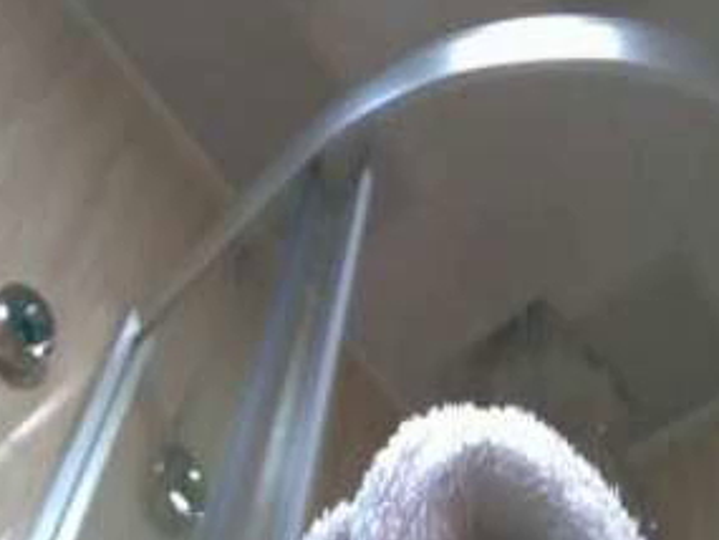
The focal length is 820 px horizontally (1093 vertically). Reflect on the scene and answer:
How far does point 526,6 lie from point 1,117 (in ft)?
2.499

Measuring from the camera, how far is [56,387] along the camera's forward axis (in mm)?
1056

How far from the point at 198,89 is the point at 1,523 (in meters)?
0.643

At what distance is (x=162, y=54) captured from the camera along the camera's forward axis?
135.7 centimetres

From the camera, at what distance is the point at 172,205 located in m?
1.353

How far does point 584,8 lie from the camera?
121.3 centimetres

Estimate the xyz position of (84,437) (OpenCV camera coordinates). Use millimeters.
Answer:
(-343, 158, 1025)

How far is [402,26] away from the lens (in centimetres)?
126.3

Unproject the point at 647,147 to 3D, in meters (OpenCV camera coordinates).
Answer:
(0.460, -0.145, 1.318)

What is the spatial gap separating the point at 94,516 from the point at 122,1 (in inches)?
25.56

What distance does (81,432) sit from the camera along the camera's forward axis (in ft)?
3.385

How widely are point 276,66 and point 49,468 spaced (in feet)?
1.944

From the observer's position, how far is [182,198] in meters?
1.381

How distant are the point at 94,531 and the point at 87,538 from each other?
0.011 meters

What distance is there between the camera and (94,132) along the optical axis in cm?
128.5

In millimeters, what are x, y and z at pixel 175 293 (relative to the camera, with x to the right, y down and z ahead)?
(-248, 25, 1122)

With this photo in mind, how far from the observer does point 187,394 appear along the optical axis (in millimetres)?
1133
